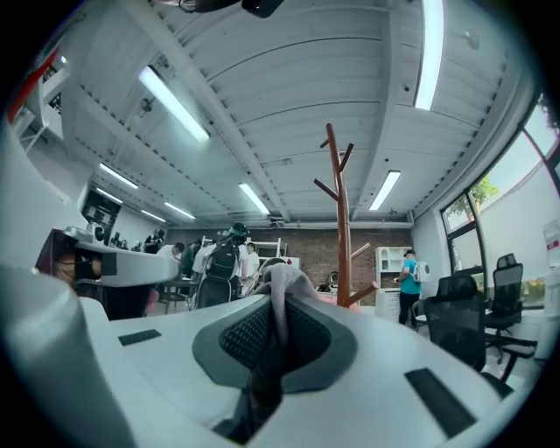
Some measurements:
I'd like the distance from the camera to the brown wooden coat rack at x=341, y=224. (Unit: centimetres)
Roughly 33.1 centimetres from the viewpoint.

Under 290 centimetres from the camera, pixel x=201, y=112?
Yes

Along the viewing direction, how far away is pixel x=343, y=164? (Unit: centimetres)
It's 37.3 centimetres away.

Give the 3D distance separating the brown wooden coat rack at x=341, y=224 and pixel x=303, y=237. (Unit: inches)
~149.5 inches

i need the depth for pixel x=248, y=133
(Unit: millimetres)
I'd estimate 1722 millimetres.

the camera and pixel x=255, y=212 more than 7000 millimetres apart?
No

